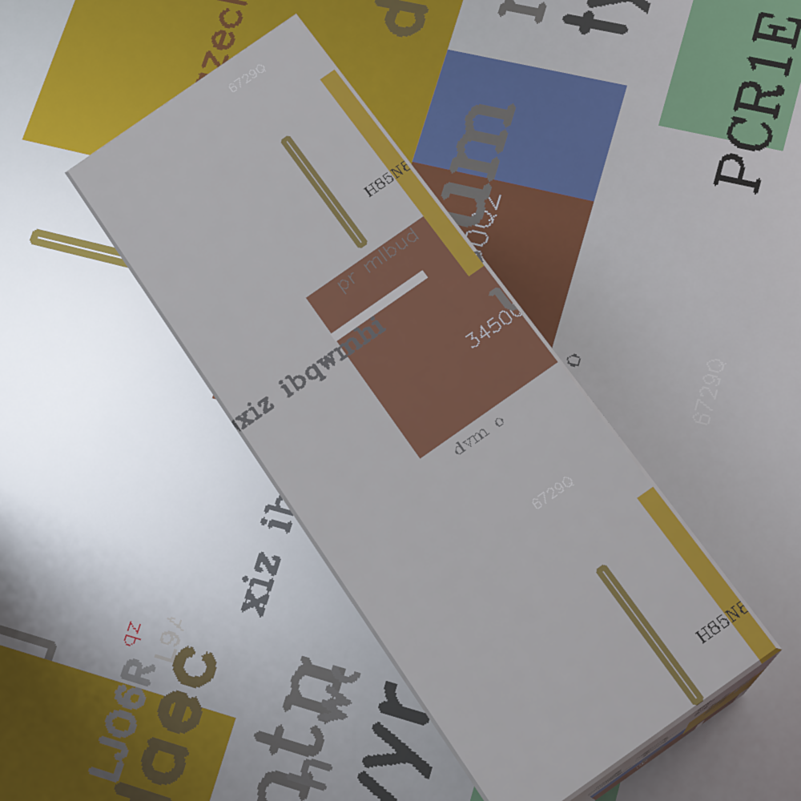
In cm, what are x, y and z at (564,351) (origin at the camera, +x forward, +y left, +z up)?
(40.5, -4.4, 1.3)

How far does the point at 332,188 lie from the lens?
31.3 centimetres

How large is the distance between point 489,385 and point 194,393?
0.141 m

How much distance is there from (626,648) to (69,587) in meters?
0.183

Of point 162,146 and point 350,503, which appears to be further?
point 162,146

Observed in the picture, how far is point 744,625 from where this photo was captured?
277mm

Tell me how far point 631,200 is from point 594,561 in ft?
0.513

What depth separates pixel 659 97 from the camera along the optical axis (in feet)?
1.379

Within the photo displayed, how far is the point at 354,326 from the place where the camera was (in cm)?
30.4

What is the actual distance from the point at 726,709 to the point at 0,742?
0.618 feet

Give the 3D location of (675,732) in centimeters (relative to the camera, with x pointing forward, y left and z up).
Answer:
(30.8, -5.6, -6.8)

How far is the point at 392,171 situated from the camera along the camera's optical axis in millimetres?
312

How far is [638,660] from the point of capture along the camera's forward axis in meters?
0.279

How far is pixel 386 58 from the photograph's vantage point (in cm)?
43.6

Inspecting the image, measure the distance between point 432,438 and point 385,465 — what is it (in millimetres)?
11

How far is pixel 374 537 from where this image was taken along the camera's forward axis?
0.292 meters

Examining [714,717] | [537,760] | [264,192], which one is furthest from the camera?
[714,717]

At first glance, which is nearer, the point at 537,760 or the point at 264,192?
the point at 537,760

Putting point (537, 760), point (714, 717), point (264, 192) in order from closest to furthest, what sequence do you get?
point (537, 760)
point (264, 192)
point (714, 717)

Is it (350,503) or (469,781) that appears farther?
(469,781)

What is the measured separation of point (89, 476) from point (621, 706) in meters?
0.190

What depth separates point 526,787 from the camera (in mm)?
275

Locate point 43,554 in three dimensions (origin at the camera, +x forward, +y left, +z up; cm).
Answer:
(41.1, 9.7, -4.2)
